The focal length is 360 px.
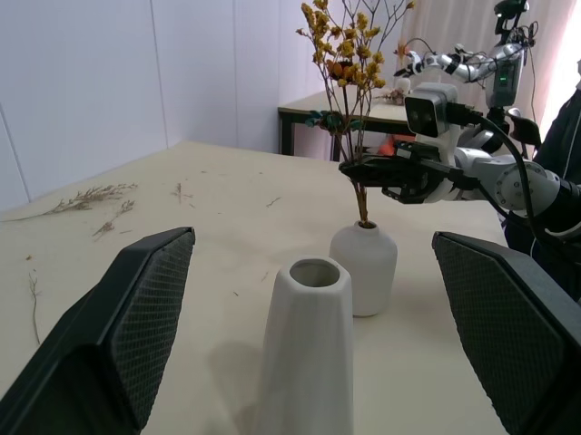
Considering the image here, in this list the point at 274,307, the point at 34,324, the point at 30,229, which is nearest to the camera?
the point at 274,307

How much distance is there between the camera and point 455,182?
34.9cm

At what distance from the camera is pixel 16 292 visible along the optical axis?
14.58 inches

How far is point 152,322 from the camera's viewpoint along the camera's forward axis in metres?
0.073

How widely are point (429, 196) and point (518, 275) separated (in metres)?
0.306

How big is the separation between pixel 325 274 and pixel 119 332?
156 millimetres

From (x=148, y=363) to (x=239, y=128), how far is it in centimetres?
105.1

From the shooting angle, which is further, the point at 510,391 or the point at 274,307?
the point at 274,307

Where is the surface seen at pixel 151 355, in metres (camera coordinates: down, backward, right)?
(0.028, -0.072, -0.028)

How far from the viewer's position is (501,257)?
2.94 inches

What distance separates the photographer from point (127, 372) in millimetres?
63

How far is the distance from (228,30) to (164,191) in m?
0.542

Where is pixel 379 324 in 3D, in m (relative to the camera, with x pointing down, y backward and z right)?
(0.105, -0.356, 0.088)

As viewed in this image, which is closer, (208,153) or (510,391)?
(510,391)

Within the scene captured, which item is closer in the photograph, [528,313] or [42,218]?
[528,313]

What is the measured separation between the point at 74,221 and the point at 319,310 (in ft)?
1.539

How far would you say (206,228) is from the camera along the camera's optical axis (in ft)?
1.681

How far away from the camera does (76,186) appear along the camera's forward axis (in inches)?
24.81

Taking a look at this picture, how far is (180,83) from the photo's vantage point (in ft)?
2.744

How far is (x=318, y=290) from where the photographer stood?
0.183 m

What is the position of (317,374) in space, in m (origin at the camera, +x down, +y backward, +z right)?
(0.085, -0.194, 0.015)

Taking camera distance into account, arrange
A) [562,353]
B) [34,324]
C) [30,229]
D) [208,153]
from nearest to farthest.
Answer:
[562,353] < [34,324] < [30,229] < [208,153]
